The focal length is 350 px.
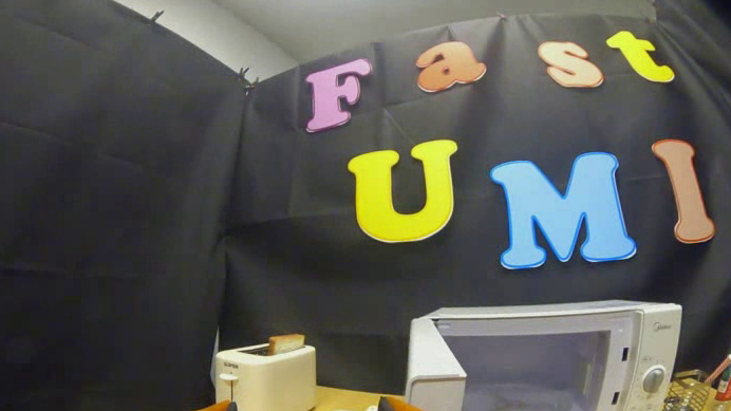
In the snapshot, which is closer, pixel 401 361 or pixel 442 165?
pixel 401 361

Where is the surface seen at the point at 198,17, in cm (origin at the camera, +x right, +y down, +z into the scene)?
(-84.7, -128.7, 151.5)

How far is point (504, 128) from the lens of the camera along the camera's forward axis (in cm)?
87.9

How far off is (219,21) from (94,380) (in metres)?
2.127

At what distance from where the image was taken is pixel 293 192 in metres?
1.057

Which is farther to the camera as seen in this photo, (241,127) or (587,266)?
(241,127)

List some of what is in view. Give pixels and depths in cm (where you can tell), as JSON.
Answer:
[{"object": "white microwave", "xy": [576, 370]}, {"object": "wire basket", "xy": [686, 397]}, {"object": "white toaster", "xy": [265, 383], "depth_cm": 47.5}, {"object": "glass turntable", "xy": [519, 404]}]

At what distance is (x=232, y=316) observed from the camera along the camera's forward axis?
3.178 ft

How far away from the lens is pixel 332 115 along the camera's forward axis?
113.4 cm

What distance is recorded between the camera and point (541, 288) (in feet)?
2.316

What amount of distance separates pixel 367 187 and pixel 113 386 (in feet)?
3.019

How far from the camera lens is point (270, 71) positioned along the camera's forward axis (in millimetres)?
2056

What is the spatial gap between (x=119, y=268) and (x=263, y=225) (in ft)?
1.528

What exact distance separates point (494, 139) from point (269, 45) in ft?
6.277

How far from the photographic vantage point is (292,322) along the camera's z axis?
2.980 ft

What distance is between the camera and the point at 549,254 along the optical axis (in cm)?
72.4

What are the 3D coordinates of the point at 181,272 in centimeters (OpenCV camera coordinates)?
(-52.3, 20.4, 86.8)

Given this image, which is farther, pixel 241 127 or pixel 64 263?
pixel 241 127
